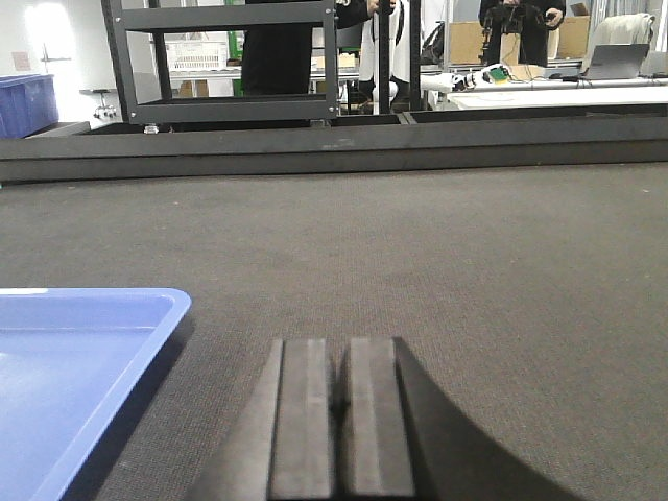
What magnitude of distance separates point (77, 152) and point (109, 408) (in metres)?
0.763

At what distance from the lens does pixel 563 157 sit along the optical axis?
89.4 centimetres

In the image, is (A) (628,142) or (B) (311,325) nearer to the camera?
(B) (311,325)

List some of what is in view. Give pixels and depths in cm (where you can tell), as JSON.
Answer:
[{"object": "storage bin", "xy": [26, 104], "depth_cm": 145.6}, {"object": "person", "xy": [277, 53]}, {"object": "black rack", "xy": [224, 108]}]

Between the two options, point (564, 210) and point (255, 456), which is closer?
point (255, 456)

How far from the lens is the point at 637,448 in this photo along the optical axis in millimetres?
304

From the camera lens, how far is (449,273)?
1.768 ft

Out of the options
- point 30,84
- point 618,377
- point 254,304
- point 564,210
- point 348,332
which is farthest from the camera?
point 30,84

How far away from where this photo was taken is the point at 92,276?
579 millimetres

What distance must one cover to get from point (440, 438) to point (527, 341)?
366mm

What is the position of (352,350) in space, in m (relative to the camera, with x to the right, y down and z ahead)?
(0.004, 0.024, 0.107)

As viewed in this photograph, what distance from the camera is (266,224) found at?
0.710m

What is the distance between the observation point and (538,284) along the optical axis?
19.97 inches

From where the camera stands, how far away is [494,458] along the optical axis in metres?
0.074

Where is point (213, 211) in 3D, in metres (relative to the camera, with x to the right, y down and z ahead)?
(-0.180, -0.033, 0.775)

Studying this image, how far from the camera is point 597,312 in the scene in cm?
44.9

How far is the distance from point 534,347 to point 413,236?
0.848 feet

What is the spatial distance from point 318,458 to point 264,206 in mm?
724
